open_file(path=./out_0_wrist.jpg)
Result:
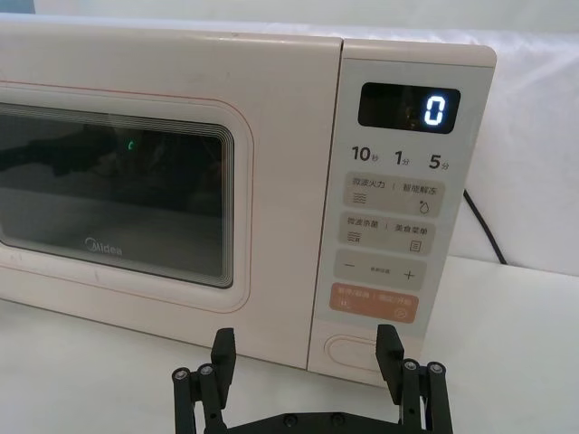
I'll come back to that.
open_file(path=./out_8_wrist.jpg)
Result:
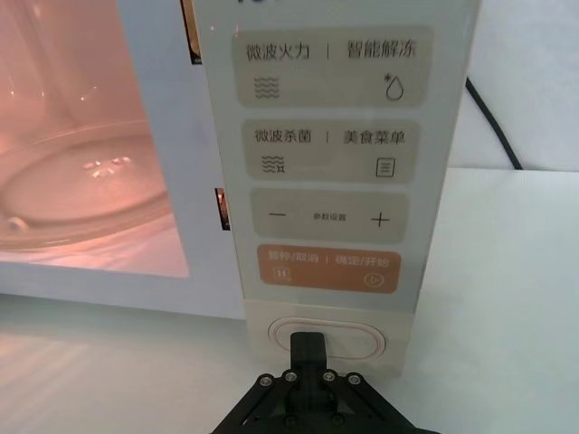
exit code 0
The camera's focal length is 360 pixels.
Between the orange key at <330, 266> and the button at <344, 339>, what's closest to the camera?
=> The orange key.
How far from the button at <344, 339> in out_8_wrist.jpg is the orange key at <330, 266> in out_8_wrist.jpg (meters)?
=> Roughly 0.047 metres.
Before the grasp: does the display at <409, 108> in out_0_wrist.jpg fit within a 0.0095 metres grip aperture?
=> No.
